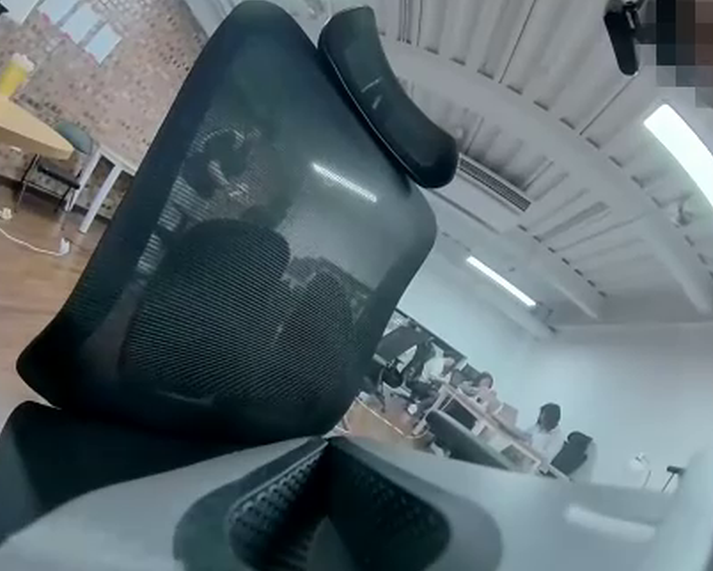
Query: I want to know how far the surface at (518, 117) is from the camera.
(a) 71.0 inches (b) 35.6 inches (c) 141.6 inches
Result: a
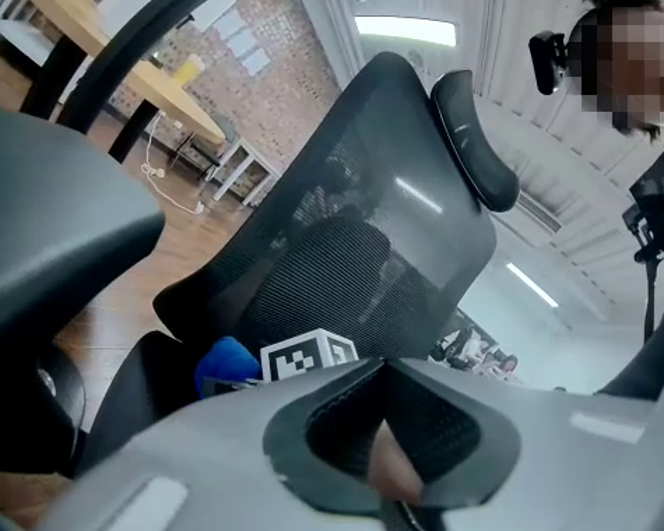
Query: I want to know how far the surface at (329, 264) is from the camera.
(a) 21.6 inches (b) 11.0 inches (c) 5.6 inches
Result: b
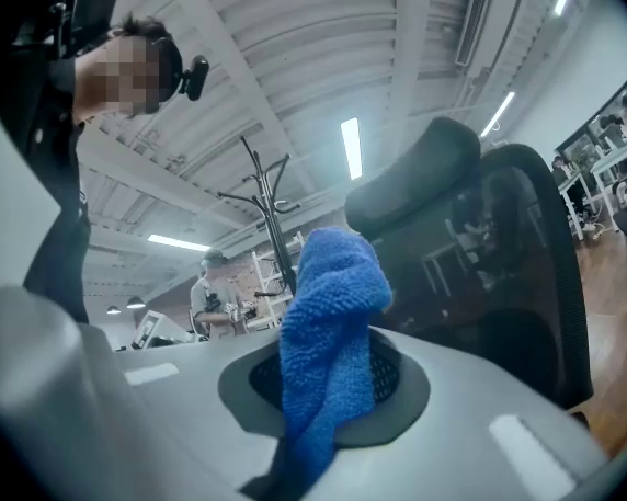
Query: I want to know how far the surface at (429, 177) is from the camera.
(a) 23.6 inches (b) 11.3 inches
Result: b
